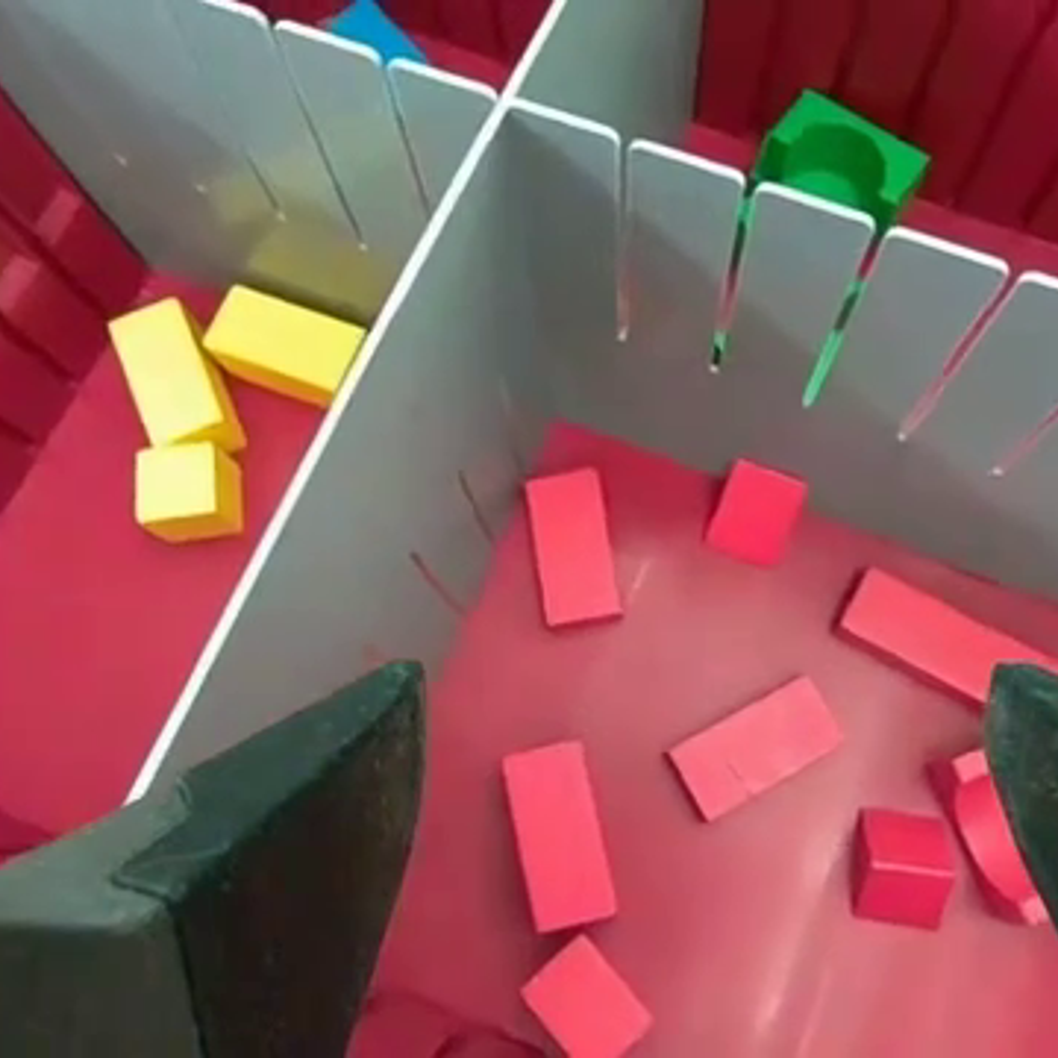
Looking at the picture, what's the actual width of the red block seen at 759,745? (in cm) Return JSON.
=> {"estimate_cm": 3.0}
Need the red block seen at 759,745's length. (in cm) Return JSON.
=> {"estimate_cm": 6.2}
Checking: how far is the red block seen at 759,745 from the yellow blocks seen at 283,339? (in cm) Return JSON.
=> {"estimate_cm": 24.9}
